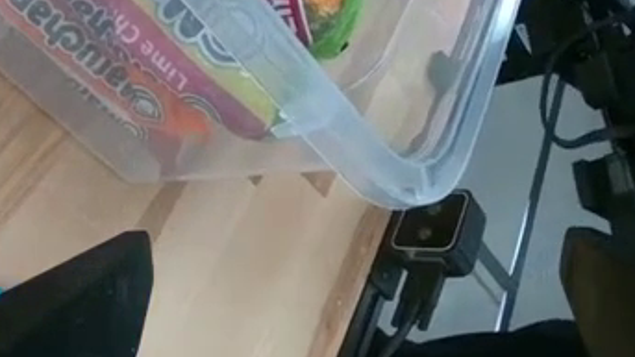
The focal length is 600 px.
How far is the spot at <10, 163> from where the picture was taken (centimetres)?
It's about 23.0 centimetres away.
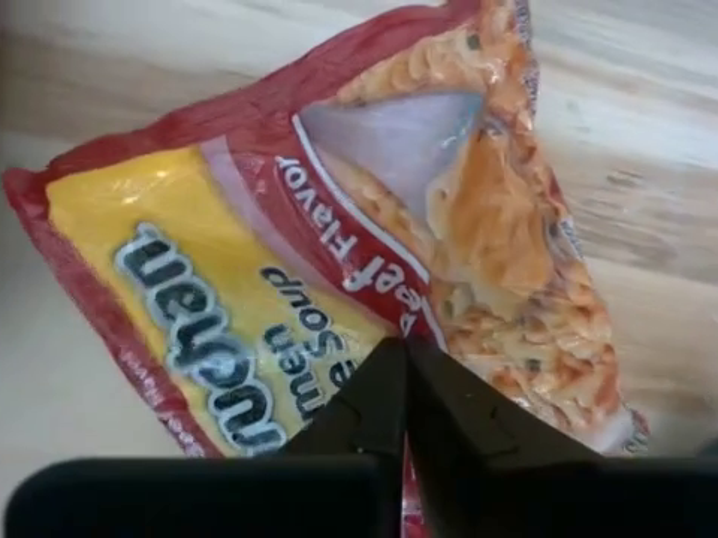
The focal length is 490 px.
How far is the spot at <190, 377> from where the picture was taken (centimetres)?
It's about 10.4 centimetres away.
